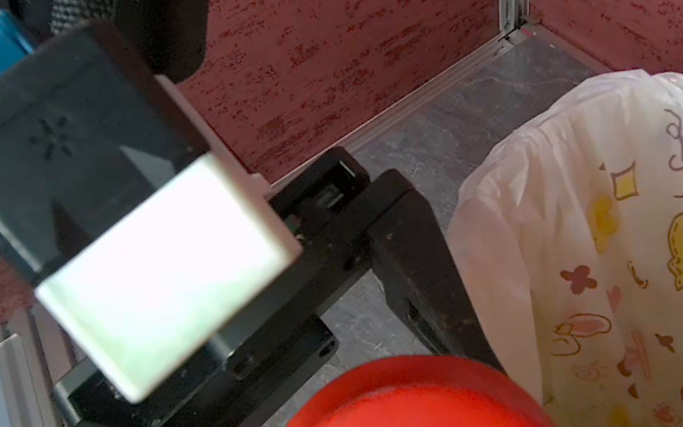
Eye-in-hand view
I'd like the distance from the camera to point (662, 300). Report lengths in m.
0.340
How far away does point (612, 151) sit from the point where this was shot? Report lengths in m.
0.302
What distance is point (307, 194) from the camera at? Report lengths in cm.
16.5
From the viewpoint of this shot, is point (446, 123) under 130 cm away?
Yes
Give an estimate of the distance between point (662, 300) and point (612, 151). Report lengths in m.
0.112
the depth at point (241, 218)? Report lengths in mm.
84
